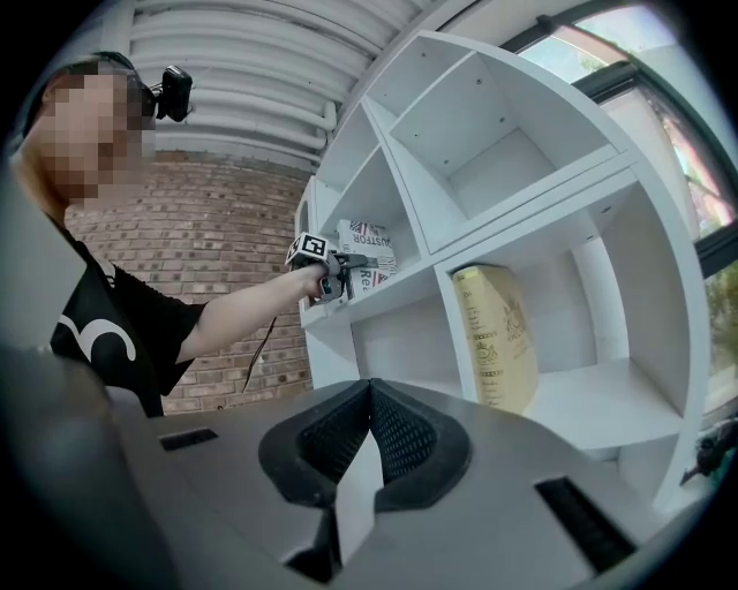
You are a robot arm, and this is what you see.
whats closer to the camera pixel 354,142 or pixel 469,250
pixel 469,250
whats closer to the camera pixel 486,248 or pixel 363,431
pixel 363,431
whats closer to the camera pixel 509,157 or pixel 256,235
pixel 509,157
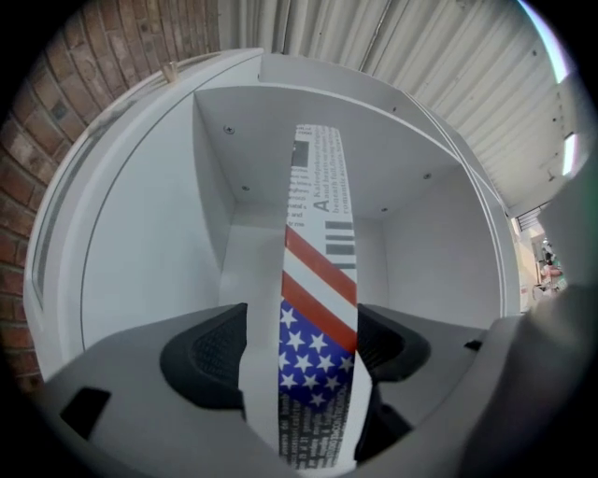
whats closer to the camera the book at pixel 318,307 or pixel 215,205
the book at pixel 318,307
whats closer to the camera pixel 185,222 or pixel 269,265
pixel 185,222
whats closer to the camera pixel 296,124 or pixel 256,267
pixel 296,124
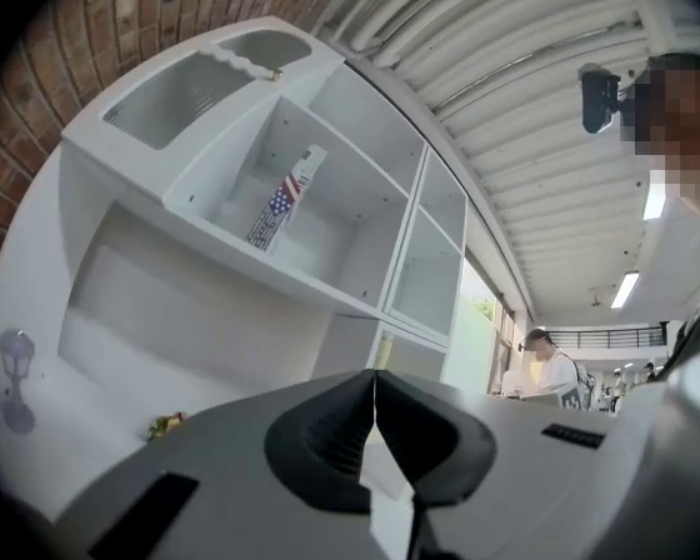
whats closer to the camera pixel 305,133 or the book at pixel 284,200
the book at pixel 284,200
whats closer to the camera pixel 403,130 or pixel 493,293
pixel 403,130
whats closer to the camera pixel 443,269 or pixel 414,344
pixel 414,344
